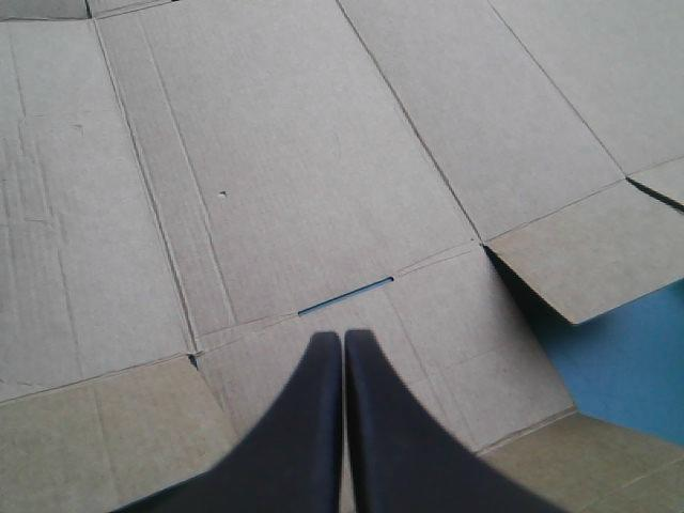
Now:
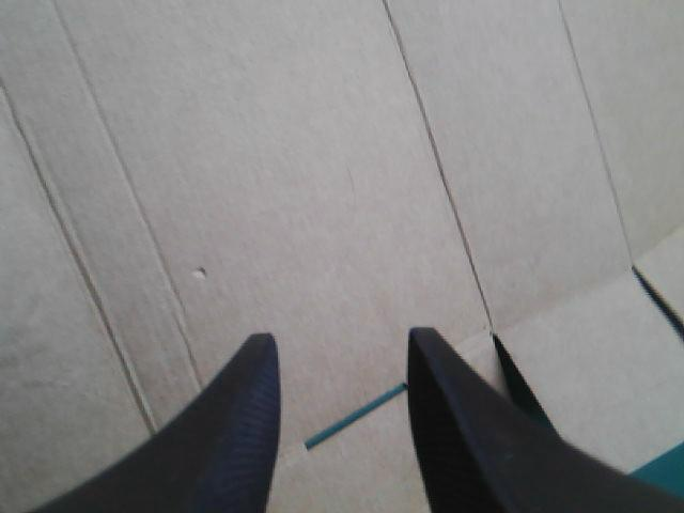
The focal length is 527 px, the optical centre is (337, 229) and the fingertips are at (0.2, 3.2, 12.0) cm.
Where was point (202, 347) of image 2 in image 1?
[219, 239]
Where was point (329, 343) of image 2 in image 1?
[319, 242]
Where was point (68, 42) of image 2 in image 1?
[151, 54]
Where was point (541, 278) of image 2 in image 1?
[523, 195]
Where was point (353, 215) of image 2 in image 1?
[339, 159]
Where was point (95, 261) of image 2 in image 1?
[157, 187]
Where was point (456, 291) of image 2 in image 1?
[439, 210]
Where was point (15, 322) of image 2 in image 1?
[103, 211]
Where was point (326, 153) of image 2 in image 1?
[317, 124]
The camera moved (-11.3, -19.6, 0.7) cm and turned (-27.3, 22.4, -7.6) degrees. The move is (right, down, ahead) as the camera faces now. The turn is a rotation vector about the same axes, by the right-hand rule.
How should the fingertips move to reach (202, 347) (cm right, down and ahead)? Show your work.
In image 1: (219, 239)
Lens distortion: small
Corrected for the turn = (219, 239) rotated by (27.3, -22.4, 7.6) degrees = (-53, -102)
Parallax in y = -102 − 347 = -449 px
Pixels from centre = -102 − 229 = -331 px
Depth = (focal length × move down − pixels from centre × move ahead) ÷ parallax = (527 × (-19.6) − (-331) × 0.7) ÷ (-449) = (-10329.2 − (-231.7)) ÷ (-449) = -10097.5 ÷ (-449) = 22.5 cm
Right of the camera = (x − centre x) × depth ÷ focal length = (202 − 337) × 22.5 ÷ 527 = -5.8 cm
Down from the camera = (y − centre y) × depth ÷ focal length = (347 − 229) × 22.5 ÷ 527 = 5.0 cm
From the fingertips = (right, down, depth) − fingertips = (-5.8, 5.0, 22.5) − (0.2, 3.2, 12.0) = (-6.0, 1.8, 10.5) cm
Is that point where the fingertips would close? no
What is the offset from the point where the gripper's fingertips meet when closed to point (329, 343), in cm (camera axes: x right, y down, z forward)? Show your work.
In image 1: (319, 242)
Lens distortion: small
Corrected for the turn = (319, 242) rotated by (27.3, -22.4, 7.6) degrees = (96, -63)
Parallax in y = -63 − 343 = -406 px
Pixels from centre = -63 − 229 = -292 px
Depth = (focal length × move down − pixels from centre × move ahead) ÷ parallax = (527 × (-19.6) − (-292) × 0.7) ÷ (-406) = (-10329.2 − (-204.4)) ÷ (-406) = -10124.8 ÷ (-406) = 24.9 cm
Right of the camera = (x − centre x) × depth ÷ focal length = (329 − 337) × 24.9 ÷ 527 = -0.4 cm
Down from the camera = (y − centre y) × depth ÷ focal length = (343 − 229) × 24.9 ÷ 527 = 5.4 cm
From the fingertips = (right, down, depth) − fingertips = (-0.4, 5.4, 24.9) − (0.2, 3.2, 12.0) = (-0.6, 2.2, 12.9) cm
Is that point where the fingertips would close? no
